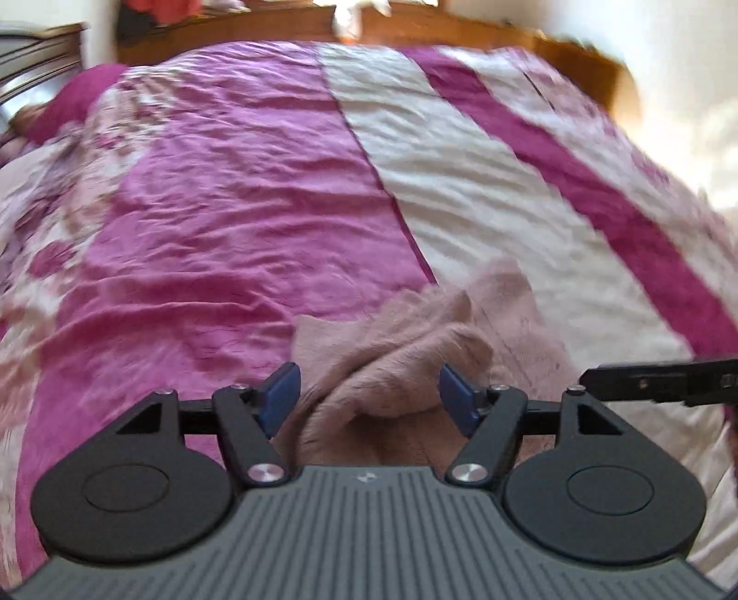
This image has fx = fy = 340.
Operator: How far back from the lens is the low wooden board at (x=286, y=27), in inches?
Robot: ~63.2 in.
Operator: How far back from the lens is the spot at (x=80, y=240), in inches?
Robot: ~14.3 in.
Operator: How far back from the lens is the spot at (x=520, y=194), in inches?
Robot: ~18.4 in.
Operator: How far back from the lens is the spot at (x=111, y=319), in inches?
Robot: ~10.7 in.
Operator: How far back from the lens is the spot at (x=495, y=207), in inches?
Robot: ~17.2 in.
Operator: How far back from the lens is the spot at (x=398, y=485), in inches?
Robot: ~2.2 in.
